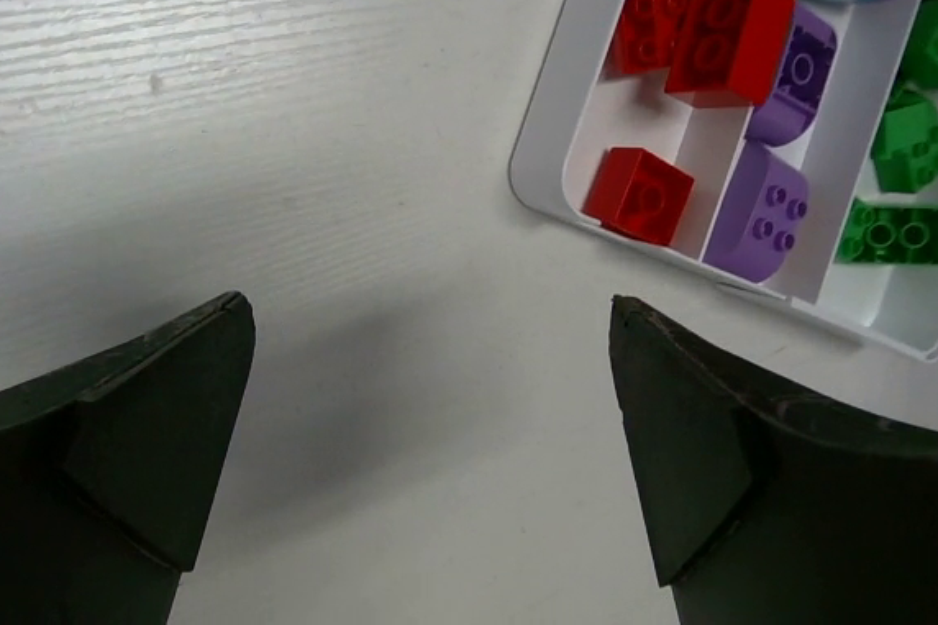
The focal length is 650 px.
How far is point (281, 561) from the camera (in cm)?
23.9
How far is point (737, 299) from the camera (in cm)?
32.3
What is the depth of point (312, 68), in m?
0.217
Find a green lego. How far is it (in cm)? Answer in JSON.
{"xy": [884, 232], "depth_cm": 33.5}
